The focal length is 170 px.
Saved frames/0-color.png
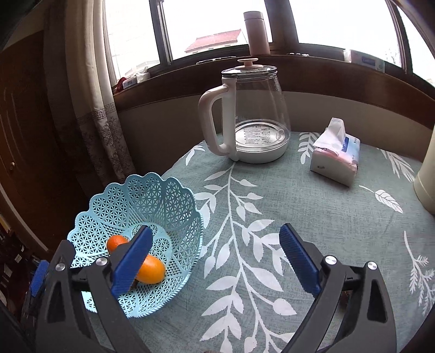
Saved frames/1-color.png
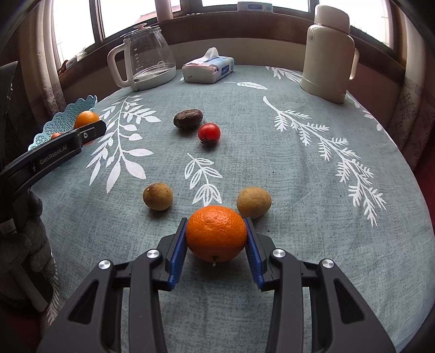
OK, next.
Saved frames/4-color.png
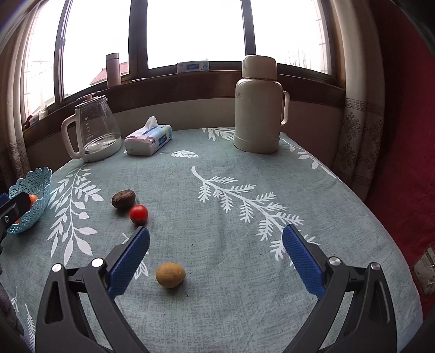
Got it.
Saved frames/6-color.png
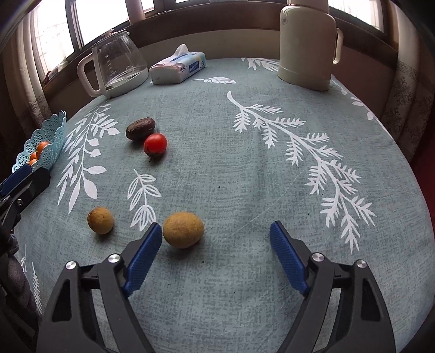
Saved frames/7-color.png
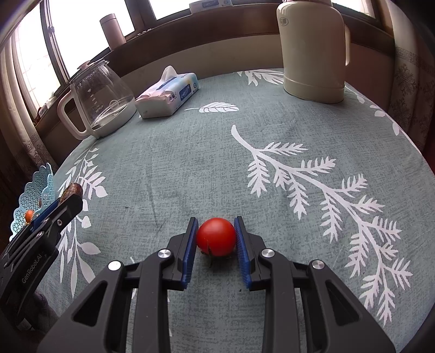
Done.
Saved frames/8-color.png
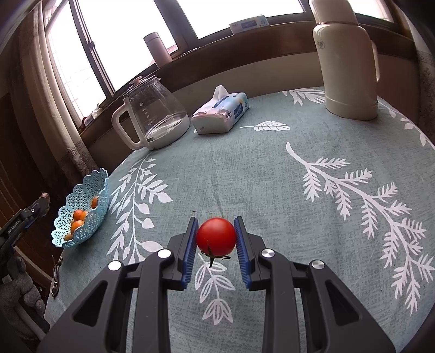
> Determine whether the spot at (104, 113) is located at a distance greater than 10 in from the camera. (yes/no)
yes
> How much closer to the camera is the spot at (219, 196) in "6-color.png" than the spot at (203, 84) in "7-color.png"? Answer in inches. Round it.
9 in
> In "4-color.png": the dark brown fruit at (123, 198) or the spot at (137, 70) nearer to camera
the dark brown fruit at (123, 198)
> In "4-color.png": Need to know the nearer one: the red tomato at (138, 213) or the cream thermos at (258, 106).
the red tomato
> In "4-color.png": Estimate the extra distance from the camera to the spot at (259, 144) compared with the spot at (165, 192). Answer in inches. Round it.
5 in
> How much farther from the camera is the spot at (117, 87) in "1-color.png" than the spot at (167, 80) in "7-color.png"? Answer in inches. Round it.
12 in
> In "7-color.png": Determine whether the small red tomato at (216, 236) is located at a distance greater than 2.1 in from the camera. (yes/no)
yes
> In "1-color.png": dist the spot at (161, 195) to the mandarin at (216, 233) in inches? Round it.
3 in
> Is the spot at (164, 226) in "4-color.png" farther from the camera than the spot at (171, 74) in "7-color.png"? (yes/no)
no
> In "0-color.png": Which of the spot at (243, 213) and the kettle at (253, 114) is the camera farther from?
the kettle at (253, 114)
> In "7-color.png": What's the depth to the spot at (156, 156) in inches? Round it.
8 in
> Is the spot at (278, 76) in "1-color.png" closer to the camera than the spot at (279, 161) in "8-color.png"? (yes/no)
no
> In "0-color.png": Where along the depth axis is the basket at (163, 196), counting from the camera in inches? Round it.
10 in
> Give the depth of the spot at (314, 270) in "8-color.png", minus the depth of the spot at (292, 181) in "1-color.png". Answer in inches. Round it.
-4 in
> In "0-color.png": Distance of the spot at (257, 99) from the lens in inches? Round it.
11 in
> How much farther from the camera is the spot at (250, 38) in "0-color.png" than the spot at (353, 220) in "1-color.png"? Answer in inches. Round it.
10 in
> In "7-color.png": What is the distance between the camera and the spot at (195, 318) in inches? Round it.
3 in
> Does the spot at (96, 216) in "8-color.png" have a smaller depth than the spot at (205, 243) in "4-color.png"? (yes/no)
no
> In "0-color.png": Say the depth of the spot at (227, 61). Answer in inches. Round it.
17 in
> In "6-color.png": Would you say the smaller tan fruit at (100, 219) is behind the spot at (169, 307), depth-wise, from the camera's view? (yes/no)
yes
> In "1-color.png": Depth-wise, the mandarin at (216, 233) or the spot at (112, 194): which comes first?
the mandarin at (216, 233)
